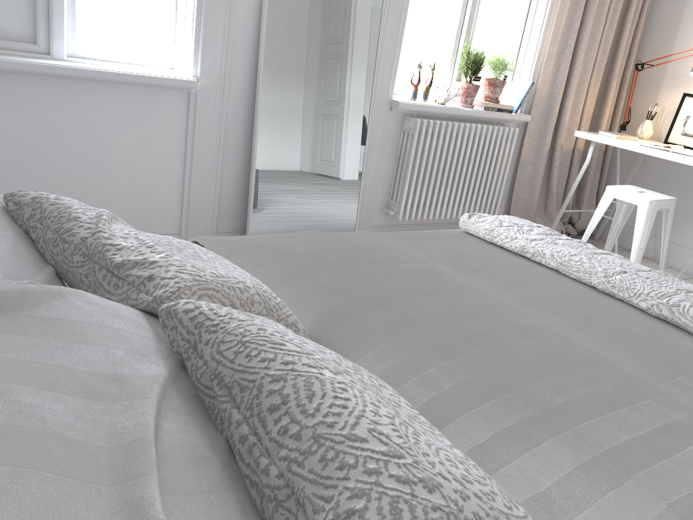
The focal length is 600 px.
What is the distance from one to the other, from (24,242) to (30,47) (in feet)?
5.94

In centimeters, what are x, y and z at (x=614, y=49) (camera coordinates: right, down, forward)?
(181, -140, 405)

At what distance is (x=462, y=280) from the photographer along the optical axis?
1396 mm

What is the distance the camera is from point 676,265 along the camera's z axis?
13.3ft

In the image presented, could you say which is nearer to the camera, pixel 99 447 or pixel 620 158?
pixel 99 447

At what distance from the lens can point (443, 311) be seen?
1.17 meters

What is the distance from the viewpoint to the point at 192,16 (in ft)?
8.70

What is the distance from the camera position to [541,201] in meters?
4.19

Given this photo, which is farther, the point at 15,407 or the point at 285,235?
the point at 285,235

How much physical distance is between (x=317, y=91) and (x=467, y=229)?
1376 millimetres

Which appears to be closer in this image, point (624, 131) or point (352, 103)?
point (352, 103)

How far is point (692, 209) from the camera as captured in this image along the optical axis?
12.9 ft

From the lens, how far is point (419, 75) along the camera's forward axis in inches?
134

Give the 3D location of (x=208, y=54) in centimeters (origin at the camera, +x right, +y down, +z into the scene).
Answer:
(-63, -92, 273)

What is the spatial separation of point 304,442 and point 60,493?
0.20 metres

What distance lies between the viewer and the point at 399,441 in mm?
558

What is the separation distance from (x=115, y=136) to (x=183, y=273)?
2040 mm

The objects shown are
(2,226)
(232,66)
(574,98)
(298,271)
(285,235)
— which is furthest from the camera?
(574,98)

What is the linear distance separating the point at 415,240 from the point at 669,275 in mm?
725

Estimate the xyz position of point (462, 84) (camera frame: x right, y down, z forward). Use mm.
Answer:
(689, -1027, 3565)

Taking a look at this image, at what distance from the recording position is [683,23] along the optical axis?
391 cm

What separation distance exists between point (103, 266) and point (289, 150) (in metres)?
2.18

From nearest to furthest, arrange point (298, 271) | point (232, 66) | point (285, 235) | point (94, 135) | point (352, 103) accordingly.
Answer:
point (298, 271)
point (285, 235)
point (94, 135)
point (232, 66)
point (352, 103)
